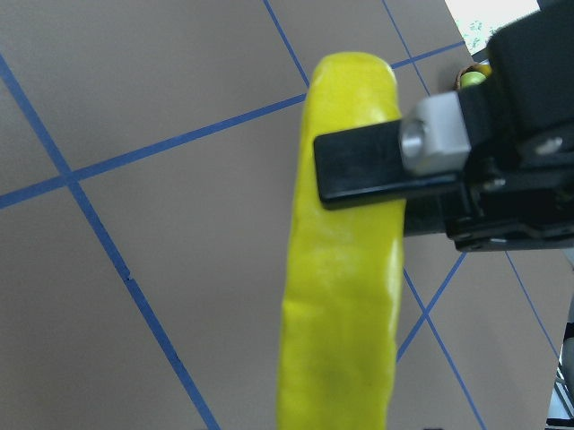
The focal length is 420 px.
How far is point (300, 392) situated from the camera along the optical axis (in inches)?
5.52

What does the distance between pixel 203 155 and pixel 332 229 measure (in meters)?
0.358

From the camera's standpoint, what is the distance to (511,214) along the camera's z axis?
0.506 feet

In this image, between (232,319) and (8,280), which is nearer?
(8,280)

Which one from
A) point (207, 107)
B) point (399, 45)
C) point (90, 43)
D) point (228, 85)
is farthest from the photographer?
point (399, 45)

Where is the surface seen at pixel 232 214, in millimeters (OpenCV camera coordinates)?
(-62, -2, 478)

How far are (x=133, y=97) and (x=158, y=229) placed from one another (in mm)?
143

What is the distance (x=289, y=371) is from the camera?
14.1 centimetres

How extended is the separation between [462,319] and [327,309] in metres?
0.703

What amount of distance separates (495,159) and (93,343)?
0.340 meters

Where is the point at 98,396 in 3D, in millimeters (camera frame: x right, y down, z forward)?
(-153, 146, 337)

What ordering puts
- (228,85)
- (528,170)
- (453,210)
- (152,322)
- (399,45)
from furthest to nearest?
(399,45) → (228,85) → (152,322) → (453,210) → (528,170)

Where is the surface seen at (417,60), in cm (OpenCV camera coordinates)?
(29.4, -35.2, 93.8)

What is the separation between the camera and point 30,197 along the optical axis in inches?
13.54

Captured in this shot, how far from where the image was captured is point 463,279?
798 millimetres

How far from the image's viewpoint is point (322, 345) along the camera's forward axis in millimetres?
139

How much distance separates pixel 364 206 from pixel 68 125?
342 mm

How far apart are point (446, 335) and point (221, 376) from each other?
0.444 metres

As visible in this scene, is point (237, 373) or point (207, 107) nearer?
point (237, 373)

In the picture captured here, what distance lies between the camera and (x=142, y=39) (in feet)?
1.510

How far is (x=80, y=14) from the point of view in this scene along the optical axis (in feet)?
1.374

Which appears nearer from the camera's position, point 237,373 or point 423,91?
point 237,373

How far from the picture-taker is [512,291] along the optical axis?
935 mm
